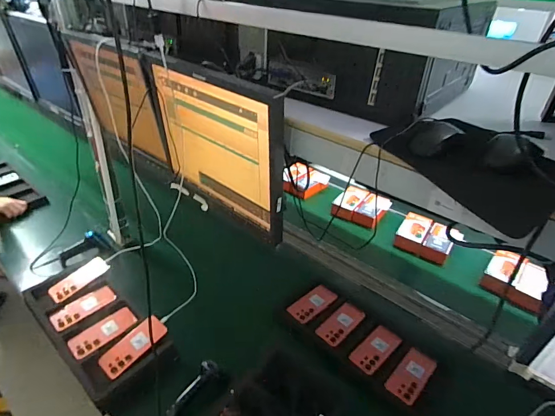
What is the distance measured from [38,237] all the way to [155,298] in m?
0.644

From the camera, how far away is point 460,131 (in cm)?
57.1

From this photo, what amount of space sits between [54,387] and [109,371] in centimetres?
92.1

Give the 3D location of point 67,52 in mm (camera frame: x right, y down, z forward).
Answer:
(-592, -440, 1013)

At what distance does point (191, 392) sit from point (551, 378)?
73.0cm

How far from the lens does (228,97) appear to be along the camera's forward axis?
0.642 meters

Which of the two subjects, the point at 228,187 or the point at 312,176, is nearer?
the point at 228,187

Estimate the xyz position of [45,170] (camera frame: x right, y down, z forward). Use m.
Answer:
(-1.262, -0.206, 1.952)

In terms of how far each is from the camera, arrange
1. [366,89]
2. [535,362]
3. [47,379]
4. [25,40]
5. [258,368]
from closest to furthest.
1. [535,362]
2. [366,89]
3. [258,368]
4. [25,40]
5. [47,379]

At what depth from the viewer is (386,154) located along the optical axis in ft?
1.797

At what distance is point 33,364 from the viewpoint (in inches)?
64.21

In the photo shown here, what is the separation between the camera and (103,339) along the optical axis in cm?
99.0

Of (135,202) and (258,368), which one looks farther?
(135,202)

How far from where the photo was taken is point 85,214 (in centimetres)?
151.0

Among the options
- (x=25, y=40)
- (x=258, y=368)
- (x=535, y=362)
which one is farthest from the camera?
(x=25, y=40)

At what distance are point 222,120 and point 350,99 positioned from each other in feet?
0.805

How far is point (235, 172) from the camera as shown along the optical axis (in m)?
0.743

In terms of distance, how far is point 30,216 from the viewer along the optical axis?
156.8cm

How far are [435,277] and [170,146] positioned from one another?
1.112 metres

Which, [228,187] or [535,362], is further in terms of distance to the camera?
[228,187]

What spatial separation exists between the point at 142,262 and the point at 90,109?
0.524 metres

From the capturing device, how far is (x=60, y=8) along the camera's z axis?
951 mm

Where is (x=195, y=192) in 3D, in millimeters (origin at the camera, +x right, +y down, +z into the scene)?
(-208, -38, 914)
